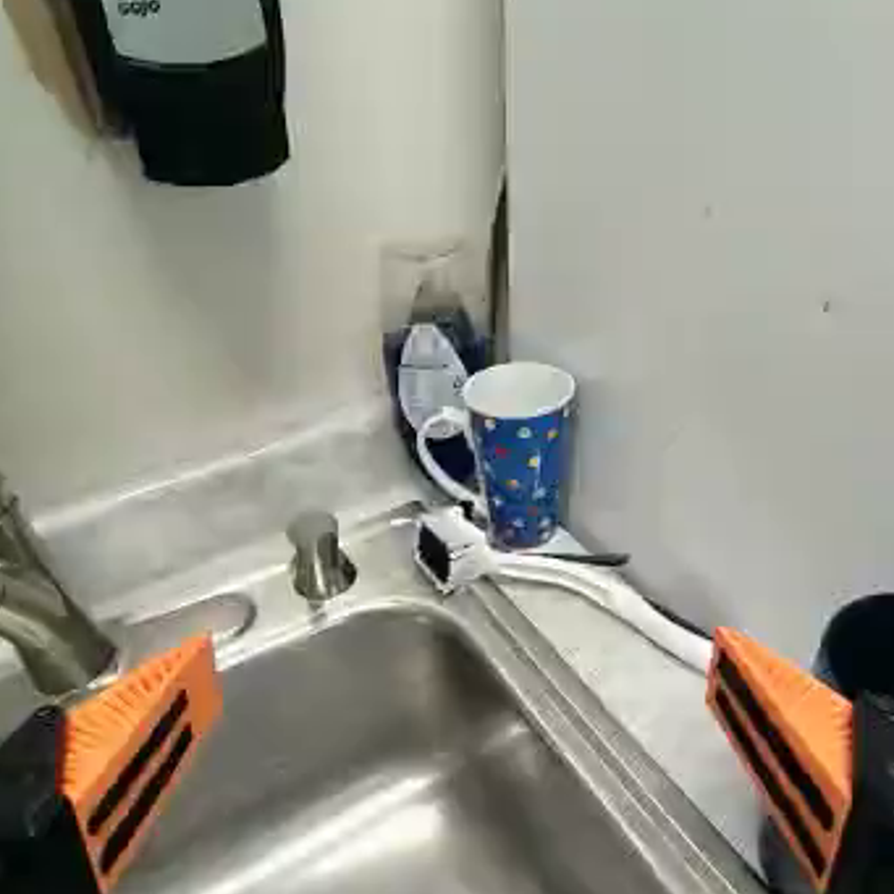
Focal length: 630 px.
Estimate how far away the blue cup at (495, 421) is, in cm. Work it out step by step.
Physical size ≈ 12.8 cm
Opposite edges: (485, 517), (501, 365)
Apparent size = √((501 − 485)² + (517 − 365)²) = 153 px
Distance from the camera = focal length × physical size ÷ apparent size = 630 × 12.8 ÷ 153 = 52.7 cm
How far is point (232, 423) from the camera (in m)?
0.54
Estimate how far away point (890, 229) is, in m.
0.26
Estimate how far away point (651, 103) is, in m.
0.35
